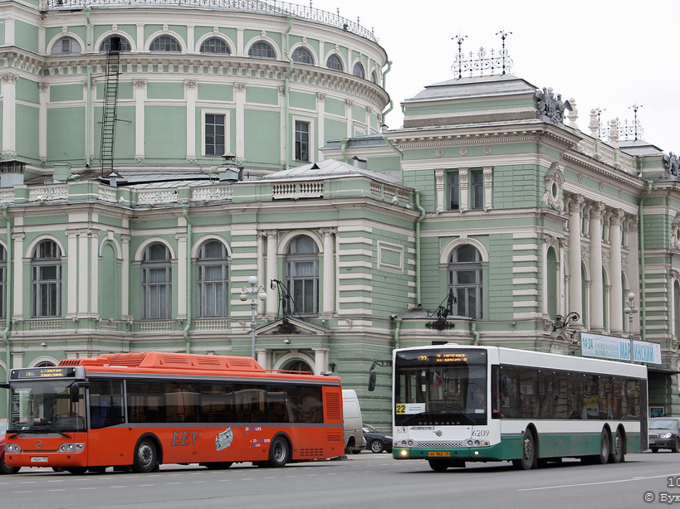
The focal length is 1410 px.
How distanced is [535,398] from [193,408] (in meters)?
9.62

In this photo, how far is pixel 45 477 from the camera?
121 feet

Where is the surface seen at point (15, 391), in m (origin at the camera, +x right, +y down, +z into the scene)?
(-8.67, 3.67, 37.70)

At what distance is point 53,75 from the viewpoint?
2925 inches

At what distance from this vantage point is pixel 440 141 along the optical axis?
65.0m

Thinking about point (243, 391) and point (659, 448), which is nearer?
point (243, 391)

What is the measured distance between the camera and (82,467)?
37.9 m

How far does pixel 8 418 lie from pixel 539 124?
32.8 m

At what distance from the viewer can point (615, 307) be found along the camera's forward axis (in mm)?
76769

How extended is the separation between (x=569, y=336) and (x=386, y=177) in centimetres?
1171

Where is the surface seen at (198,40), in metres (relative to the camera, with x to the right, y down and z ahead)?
(-7.48, -11.31, 74.28)

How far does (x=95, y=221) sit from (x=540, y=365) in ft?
96.0

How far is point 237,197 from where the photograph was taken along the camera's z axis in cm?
6343

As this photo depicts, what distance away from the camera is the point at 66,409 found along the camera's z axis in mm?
36928

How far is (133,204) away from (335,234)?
10.3m

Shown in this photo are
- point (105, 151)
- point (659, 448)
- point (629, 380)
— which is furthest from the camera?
point (105, 151)

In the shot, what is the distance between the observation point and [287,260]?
2473 inches

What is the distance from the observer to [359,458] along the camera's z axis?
49964 mm

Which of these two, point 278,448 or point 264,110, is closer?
point 278,448

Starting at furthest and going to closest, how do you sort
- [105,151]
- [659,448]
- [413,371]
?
[105,151] > [659,448] > [413,371]

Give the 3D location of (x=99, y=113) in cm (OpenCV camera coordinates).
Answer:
(-1257, -739, 7365)

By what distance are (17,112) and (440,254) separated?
2353 centimetres

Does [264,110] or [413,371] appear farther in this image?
[264,110]
